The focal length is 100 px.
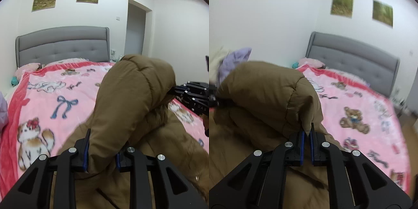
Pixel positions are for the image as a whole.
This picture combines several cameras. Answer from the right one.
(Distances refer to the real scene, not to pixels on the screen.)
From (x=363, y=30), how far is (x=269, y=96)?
186.1 centimetres

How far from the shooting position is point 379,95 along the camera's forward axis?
1.092m

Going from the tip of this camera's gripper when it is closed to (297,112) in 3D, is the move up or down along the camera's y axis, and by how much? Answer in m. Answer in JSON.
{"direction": "up", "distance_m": 0.026}

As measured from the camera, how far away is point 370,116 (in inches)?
24.04

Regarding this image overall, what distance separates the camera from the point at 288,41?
3.460ft

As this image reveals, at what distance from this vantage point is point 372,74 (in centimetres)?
126.6

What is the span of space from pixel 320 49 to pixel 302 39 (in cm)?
35.4

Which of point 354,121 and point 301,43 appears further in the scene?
point 301,43

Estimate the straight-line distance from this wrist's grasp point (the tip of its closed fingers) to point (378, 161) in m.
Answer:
0.430

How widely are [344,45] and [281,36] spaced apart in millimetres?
970

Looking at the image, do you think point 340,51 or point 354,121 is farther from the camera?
point 340,51

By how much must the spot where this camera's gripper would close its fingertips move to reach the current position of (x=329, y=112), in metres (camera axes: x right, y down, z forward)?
(0.099, 0.013, 0.434)

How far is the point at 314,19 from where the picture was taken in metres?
1.259

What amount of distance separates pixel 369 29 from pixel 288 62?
148.9 cm

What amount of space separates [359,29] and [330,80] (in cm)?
115.2

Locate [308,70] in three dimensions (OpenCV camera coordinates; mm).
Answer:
(-62, -416, 1157)

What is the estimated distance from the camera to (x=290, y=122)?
0.109m

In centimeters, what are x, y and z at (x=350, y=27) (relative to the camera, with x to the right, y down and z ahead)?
(65.8, -129.9, 123.1)

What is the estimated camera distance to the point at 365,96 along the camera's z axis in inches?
34.43

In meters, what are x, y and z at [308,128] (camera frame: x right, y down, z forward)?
(-0.005, 0.026, 0.103)

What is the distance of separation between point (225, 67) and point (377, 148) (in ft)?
3.137

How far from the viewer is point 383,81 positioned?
47.92 inches

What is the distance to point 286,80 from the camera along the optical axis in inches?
3.96

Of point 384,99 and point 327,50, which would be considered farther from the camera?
point 327,50

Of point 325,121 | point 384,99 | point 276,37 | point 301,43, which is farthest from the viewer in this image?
point 301,43

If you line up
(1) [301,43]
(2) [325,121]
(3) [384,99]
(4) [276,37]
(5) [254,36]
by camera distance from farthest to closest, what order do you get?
(1) [301,43] → (3) [384,99] → (4) [276,37] → (5) [254,36] → (2) [325,121]

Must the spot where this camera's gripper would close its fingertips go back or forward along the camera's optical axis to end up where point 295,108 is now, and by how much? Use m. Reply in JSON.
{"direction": "back", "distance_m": 0.028}
